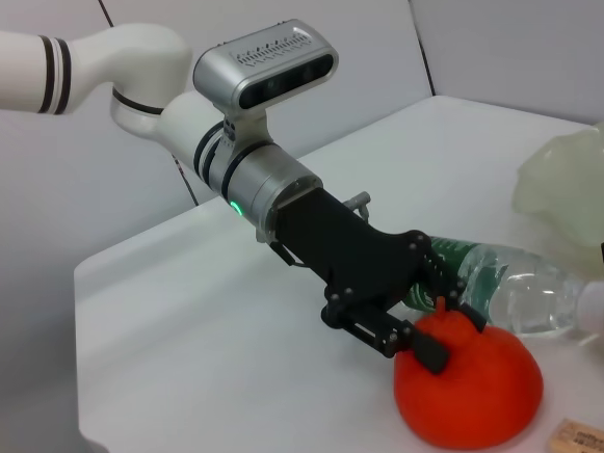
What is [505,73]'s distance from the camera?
2.650 ft

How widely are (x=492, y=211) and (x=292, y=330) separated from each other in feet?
0.75

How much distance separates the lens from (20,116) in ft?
2.62

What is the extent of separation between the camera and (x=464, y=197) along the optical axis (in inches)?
25.81

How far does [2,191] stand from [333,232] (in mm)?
579

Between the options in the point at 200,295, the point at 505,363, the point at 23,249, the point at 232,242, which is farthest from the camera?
the point at 23,249

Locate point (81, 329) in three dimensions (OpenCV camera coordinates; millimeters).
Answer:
(-240, 113, 686)

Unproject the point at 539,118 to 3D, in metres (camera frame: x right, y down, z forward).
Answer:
(0.285, -0.129, 0.766)

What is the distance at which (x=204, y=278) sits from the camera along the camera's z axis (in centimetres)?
69.4

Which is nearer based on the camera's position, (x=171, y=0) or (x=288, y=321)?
(x=288, y=321)

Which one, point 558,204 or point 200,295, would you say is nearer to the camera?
point 558,204

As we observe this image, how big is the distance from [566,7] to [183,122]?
0.43 metres

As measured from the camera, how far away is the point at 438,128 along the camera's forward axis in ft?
2.81

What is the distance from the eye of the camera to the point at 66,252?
2.869ft

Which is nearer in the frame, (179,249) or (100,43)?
(100,43)

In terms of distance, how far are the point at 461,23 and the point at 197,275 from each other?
1.587ft

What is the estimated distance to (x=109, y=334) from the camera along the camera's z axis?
657mm

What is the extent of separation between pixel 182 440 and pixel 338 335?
0.15m

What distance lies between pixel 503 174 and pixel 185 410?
40.6 centimetres

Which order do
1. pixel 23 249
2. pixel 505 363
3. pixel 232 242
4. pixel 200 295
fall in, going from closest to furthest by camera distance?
pixel 505 363
pixel 200 295
pixel 232 242
pixel 23 249

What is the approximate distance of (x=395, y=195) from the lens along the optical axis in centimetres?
71.6

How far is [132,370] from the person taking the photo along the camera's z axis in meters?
0.58

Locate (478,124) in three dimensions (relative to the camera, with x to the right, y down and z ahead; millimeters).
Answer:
(228, -132, 820)
